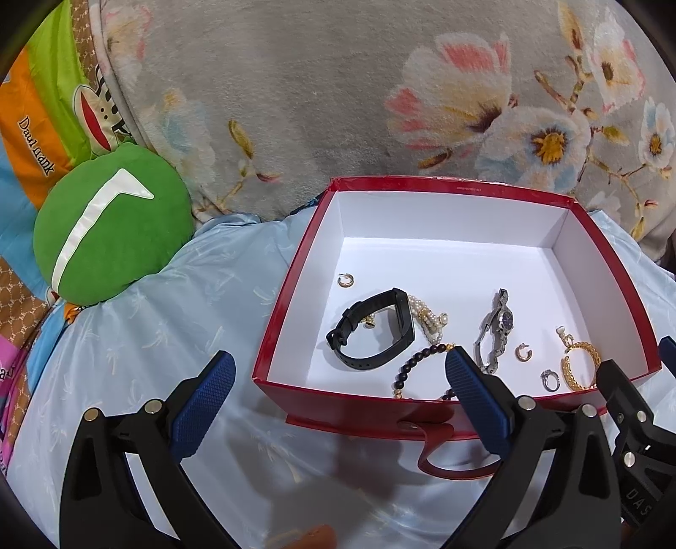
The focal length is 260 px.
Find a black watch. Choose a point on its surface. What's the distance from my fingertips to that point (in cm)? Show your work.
Where the fingertips would meet: at (337, 341), depth ≈ 13.1 cm
Black watch: at (397, 298), depth ≈ 22.2 cm
Forward = object depth - fingertip depth = 22.2 - 13.1 = 9.1 cm
Right of the fingertips ≈ 5.2 cm
Down from the fingertips ≈ -1.4 cm
Total distance = √(forward² + right² + down²) = √(9.1² + 5.2² + (-1.4)²) = 10.6 cm
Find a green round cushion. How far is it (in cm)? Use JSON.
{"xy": [139, 197], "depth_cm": 34.6}
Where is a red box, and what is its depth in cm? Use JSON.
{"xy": [447, 241], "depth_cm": 31.9}
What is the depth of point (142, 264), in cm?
36.4
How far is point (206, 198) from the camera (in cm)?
44.2
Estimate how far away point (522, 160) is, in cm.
29.6
